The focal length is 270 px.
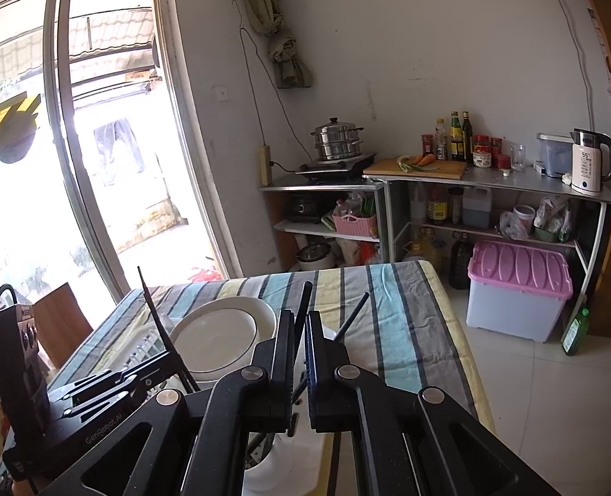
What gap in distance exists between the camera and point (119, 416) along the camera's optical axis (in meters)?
0.107

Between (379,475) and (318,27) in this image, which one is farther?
(318,27)

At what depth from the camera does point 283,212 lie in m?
1.705

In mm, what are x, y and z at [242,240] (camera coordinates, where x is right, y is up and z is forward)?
(-362, 46, 1525)

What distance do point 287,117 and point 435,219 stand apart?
109.1cm

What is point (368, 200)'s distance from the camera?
1272 millimetres

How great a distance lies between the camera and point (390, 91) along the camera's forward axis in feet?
4.262

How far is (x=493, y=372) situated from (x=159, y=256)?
3.160 meters

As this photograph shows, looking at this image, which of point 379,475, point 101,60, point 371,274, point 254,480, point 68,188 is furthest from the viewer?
point 101,60

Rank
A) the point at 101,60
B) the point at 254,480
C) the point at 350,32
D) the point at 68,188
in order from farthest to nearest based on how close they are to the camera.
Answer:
the point at 101,60, the point at 350,32, the point at 68,188, the point at 254,480

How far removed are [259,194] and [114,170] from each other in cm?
194.6

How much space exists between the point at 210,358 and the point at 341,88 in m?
1.641

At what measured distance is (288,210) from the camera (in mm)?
1685

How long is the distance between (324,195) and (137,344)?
4.230 feet

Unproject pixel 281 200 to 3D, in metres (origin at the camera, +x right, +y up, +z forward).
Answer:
(-0.147, 0.294, 1.673)

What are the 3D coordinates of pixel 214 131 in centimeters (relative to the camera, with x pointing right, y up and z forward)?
(-46.9, 60.9, 126.3)

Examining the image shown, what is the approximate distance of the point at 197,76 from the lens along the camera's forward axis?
3.648ft

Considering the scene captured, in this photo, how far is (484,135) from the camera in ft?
3.562

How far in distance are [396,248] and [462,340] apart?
1.035 meters

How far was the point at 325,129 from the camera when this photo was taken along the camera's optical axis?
131.4 centimetres

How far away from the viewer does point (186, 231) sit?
3.197 m

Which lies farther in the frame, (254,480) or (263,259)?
(263,259)

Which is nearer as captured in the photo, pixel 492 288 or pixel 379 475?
pixel 379 475
